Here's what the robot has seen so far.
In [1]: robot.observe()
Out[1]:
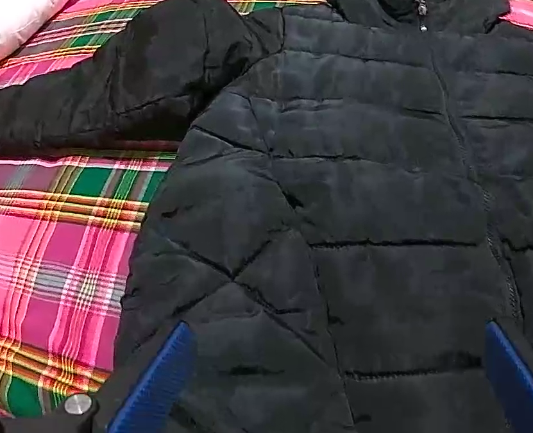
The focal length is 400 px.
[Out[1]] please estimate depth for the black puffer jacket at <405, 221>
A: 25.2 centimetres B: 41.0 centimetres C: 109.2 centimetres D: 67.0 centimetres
A
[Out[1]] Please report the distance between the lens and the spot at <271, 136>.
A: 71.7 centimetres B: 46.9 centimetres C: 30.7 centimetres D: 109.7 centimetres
C
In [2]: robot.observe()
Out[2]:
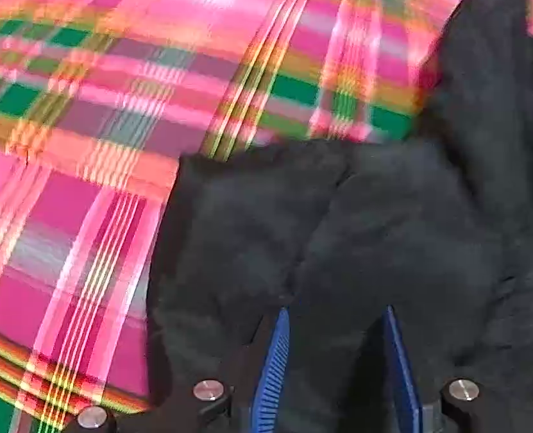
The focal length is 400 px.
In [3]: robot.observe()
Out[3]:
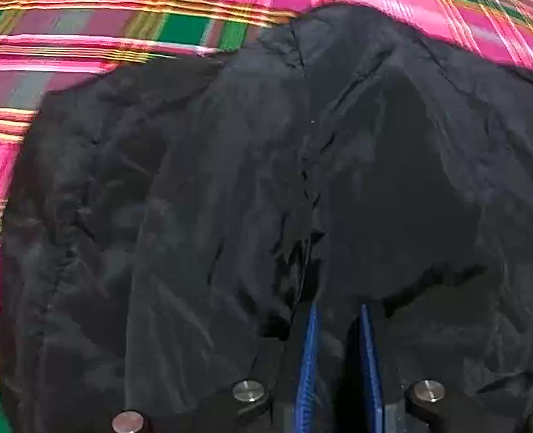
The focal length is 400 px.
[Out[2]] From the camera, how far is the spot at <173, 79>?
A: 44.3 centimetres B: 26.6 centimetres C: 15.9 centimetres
B
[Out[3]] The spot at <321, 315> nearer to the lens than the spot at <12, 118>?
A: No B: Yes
B
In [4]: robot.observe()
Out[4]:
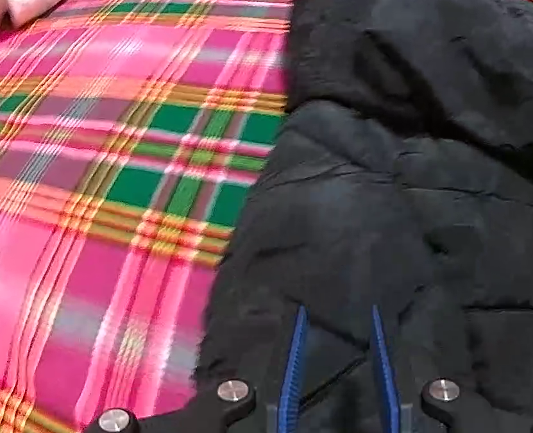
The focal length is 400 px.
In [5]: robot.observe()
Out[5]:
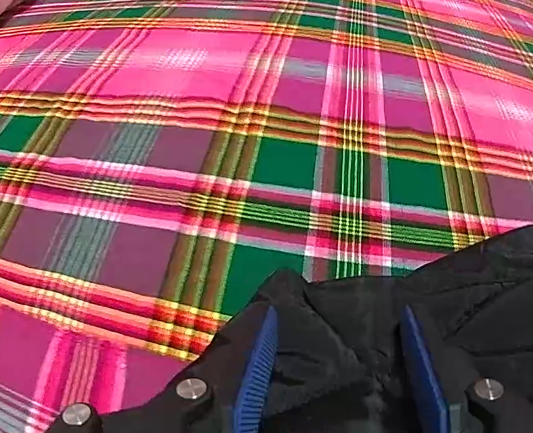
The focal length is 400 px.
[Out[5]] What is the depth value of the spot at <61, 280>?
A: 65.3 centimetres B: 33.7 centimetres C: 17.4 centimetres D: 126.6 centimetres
C
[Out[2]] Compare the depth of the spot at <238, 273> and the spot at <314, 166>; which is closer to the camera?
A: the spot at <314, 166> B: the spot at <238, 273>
B
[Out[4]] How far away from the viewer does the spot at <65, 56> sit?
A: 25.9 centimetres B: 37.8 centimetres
B
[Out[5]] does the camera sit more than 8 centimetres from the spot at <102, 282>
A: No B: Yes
B
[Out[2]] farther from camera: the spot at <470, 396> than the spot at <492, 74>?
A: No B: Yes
A
